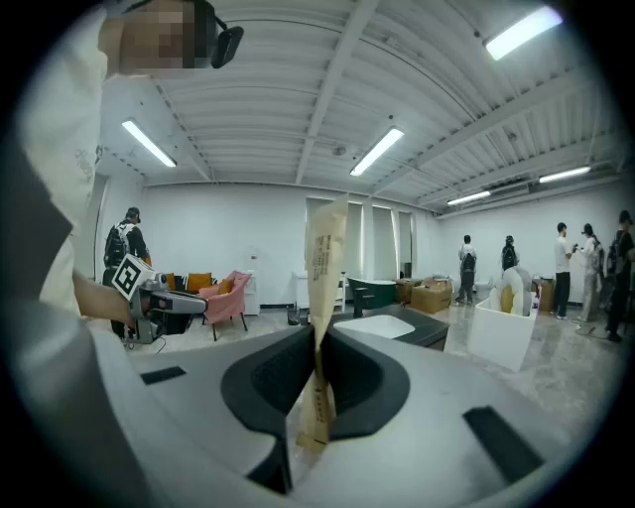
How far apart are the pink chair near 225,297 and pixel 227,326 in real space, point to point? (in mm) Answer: That's roughly 674 mm.
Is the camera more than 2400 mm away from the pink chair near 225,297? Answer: no
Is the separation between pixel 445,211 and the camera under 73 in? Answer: no
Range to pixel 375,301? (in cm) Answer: 307.1 cm or so.
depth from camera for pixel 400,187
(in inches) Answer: 134.4 in.
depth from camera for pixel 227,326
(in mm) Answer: Roughly 2035 mm.
